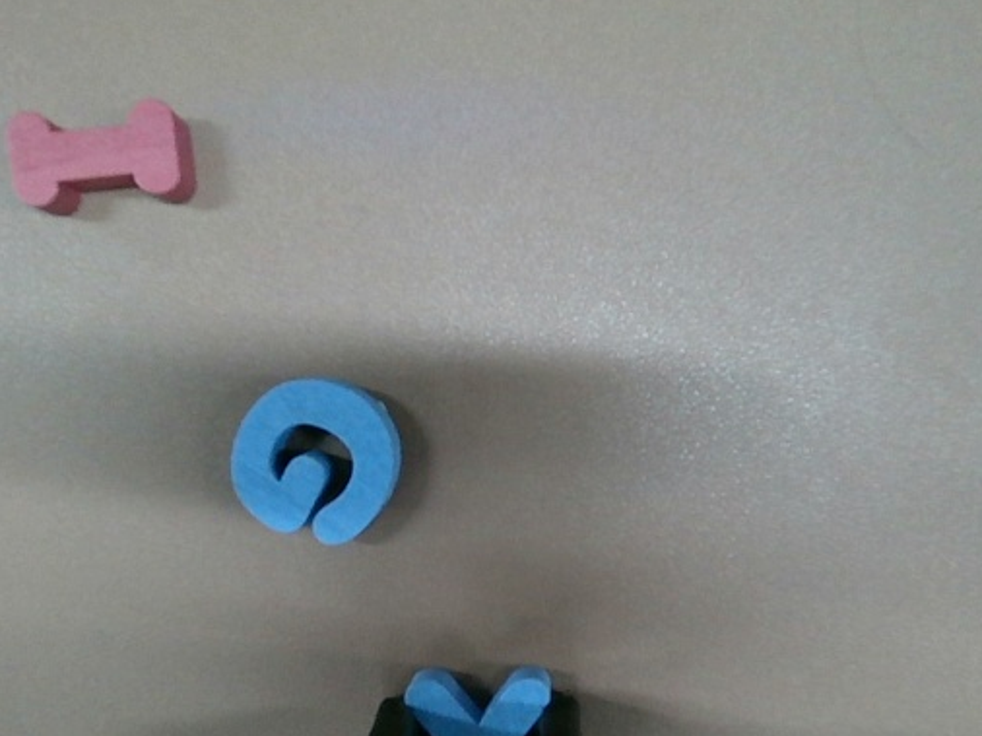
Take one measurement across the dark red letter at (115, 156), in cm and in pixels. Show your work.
Real span ≈ 3.4 cm
Edges: (9, 167), (193, 148)
Span in pixels = √((193 − 9)² + (167 − 148)²) = 185 px
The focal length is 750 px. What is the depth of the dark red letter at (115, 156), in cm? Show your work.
Distance = focal length × real span / span in pixels = 750 × 3.4 / 185 = 13.8 cm
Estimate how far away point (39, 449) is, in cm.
15.0
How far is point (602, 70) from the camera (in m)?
0.143
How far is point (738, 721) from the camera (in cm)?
15.4
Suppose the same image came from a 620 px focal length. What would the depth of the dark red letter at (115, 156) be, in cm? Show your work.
Distance = focal length × real span / span in pixels = 620 × 3.4 / 185 = 11.4 cm
